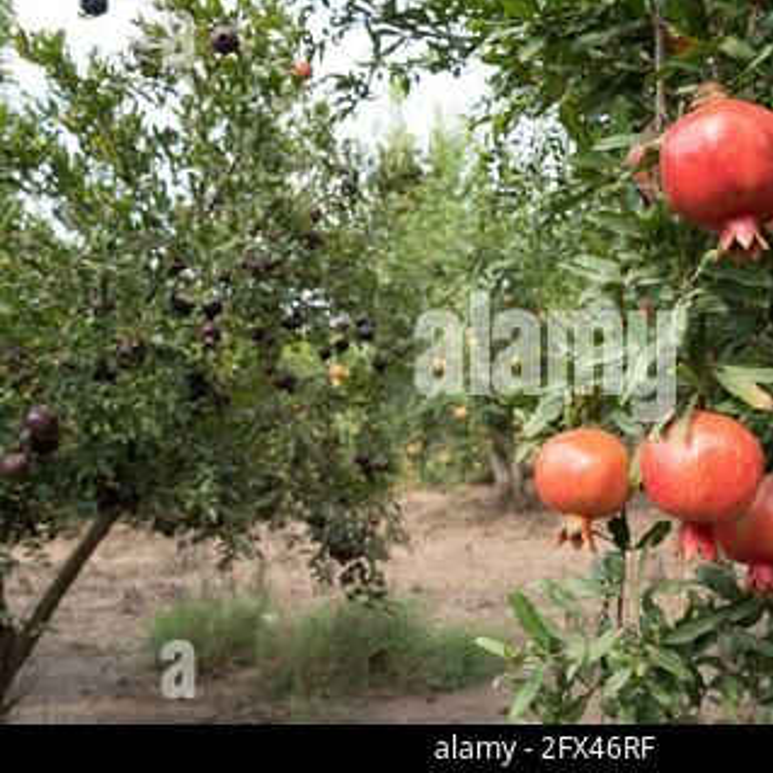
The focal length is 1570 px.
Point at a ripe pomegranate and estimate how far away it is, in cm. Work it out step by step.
Location: (730, 168)
Edge pixels: (706, 83), (754, 258)
Size in the image = sqrt((754 - 706)^2 + (258 - 83)^2) = 181 px
True size: about 11.0 cm
Distance = focal length * true size / size in the image = 1570 * 11.0 / 181 = 95.4 cm
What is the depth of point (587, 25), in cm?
117.3
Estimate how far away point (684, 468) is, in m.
0.983
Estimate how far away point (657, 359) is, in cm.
102.4
